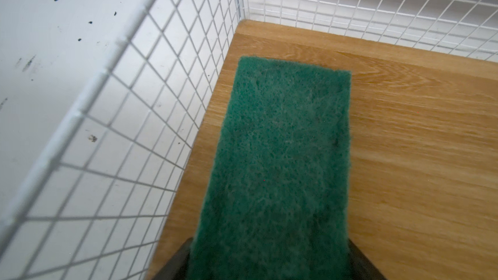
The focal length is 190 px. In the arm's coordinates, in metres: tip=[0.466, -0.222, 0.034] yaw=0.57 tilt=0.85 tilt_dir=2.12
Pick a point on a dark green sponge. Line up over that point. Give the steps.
Dark green sponge: at (283, 151)
Going straight down, the gripper lands at: (264, 246)
Gap right in the picture ~ 0.011 m
Gap up in the picture ~ 0.041 m
Picture right, in the arm's axes = (cos(yaw), sin(yaw)) = (cos(0.57), sin(0.57)) = (0.842, 0.540)
Picture up, in the arm's axes = (-sin(yaw), cos(yaw)) = (-0.540, 0.842)
Move = gap right * picture right + gap up * picture up = 0.011 * (0.842, 0.540) + 0.041 * (-0.540, 0.842) = (-0.013, 0.040) m
Goal = tip + move = (0.466, -0.222) + (-0.013, 0.040) = (0.453, -0.182) m
Length of the move = sqrt((-0.013)**2 + 0.040**2) = 0.042 m
Lined up before moving (within 0.02 m)? 0.042 >= 0.02, so no
